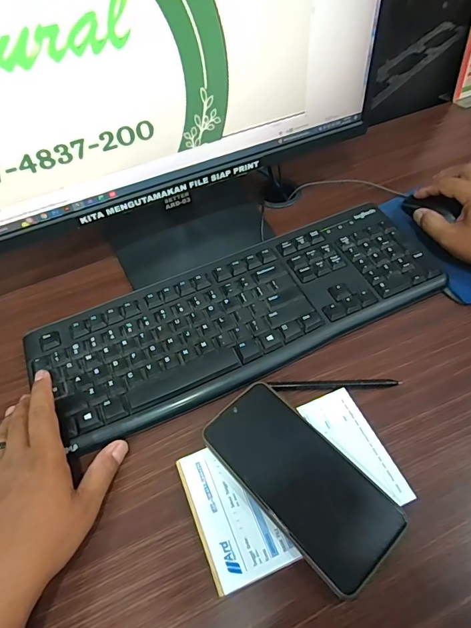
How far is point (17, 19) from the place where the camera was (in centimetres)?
30.2

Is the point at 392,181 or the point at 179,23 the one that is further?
the point at 392,181

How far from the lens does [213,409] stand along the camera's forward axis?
383 mm

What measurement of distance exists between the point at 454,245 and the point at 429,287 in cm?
5.3

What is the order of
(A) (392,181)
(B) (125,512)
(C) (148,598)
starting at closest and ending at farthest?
(C) (148,598)
(B) (125,512)
(A) (392,181)

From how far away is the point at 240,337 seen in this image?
1.337 ft

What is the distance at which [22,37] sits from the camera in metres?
0.311

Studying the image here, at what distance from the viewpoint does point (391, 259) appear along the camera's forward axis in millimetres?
453

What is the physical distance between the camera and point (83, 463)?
36.3 cm

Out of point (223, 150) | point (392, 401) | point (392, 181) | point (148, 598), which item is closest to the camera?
point (148, 598)

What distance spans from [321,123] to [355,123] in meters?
0.052

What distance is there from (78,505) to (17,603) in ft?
0.223

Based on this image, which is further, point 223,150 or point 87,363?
point 223,150

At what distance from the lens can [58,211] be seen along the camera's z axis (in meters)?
0.421

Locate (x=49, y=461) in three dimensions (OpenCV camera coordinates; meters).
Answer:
(-0.145, 0.115, 0.315)

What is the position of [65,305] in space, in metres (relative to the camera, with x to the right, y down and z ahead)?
(-0.200, -0.011, 0.478)

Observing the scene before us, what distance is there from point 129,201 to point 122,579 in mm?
356

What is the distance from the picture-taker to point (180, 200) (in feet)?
1.722

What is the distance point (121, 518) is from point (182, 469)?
0.203ft

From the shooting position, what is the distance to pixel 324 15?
0.397m

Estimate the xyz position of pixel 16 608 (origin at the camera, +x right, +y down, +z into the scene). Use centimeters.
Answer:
(-13.8, 18.5, 25.5)

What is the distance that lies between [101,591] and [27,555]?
0.072 metres
